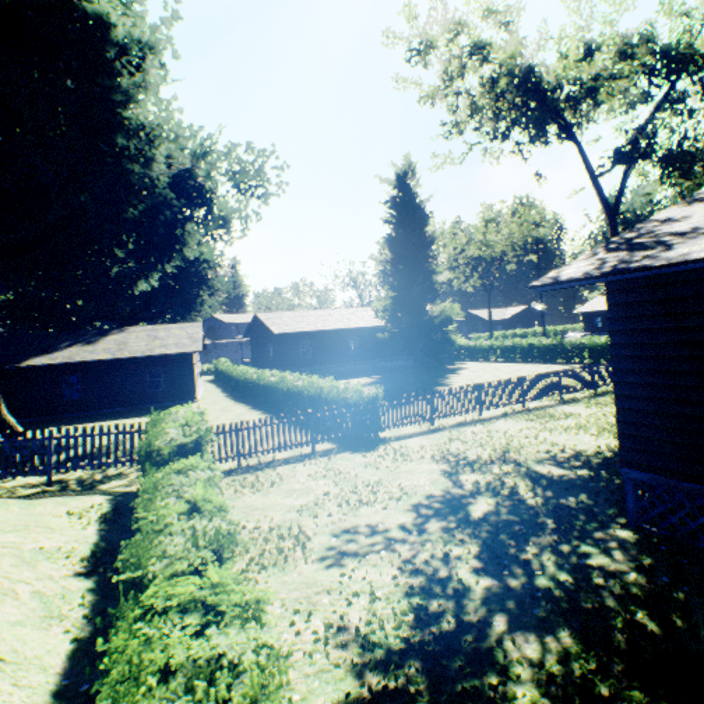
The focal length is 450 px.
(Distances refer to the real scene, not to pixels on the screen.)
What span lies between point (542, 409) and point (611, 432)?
4834 millimetres

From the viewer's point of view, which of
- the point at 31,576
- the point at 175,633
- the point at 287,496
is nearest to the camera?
the point at 175,633

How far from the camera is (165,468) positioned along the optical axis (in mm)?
8426

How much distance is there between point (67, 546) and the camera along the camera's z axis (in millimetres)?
8165

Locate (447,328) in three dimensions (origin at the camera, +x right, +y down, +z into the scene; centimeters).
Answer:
(956, -235, 4442)

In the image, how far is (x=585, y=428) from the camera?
14.9 m

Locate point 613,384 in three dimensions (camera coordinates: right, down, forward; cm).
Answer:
(475, 59, 807)

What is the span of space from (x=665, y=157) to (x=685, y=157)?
1.08 m

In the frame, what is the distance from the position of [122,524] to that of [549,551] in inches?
336

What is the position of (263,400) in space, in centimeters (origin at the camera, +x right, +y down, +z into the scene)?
(-553, 297, 2816)

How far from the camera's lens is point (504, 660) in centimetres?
525

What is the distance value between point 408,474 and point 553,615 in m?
6.29

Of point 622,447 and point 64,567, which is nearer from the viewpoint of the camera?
point 64,567

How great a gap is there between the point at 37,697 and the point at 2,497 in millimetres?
8011

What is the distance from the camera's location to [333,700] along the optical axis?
4864 millimetres

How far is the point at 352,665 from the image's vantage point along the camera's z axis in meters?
5.35

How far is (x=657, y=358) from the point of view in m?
7.35

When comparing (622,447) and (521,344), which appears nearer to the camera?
(622,447)

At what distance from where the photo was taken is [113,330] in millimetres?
34247

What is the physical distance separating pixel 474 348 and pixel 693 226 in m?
41.0

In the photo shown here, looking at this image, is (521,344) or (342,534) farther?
(521,344)

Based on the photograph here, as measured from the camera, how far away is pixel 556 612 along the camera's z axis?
236 inches

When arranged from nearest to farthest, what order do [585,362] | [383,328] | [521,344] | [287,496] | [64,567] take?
[64,567] → [287,496] → [585,362] → [521,344] → [383,328]
